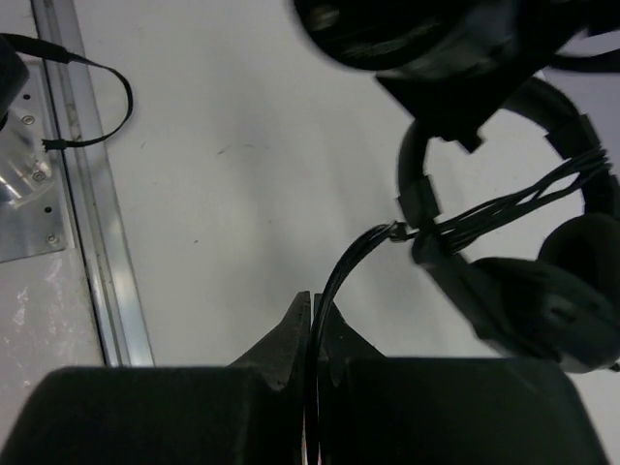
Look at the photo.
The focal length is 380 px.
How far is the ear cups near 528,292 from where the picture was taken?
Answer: 23.0 centimeters.
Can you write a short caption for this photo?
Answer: A gripper reaches over a pale surface, with black headphones and a bundled cable close to the camera.
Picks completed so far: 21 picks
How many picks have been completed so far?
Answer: 21 picks
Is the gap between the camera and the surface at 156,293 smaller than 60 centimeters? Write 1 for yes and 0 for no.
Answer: 1
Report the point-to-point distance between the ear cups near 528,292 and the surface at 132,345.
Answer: 32.6 centimeters.
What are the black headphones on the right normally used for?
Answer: Listening to audio
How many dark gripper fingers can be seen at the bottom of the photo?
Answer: Two
